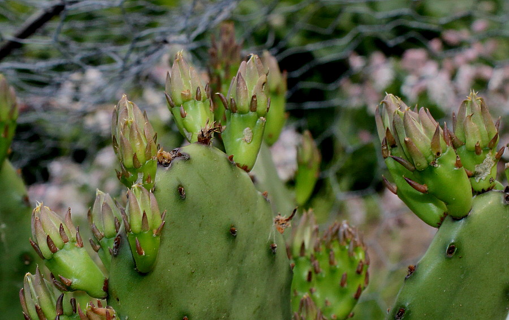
<question>Give the depth of the green cactus flower bud at (400, 158) relative to the camera.</question>
<answer>Roughly 32.4 centimetres.</answer>
<question>How far does the green cactus flower bud at (400, 158) extend at its longest?</question>
<answer>About 6.3 centimetres.</answer>
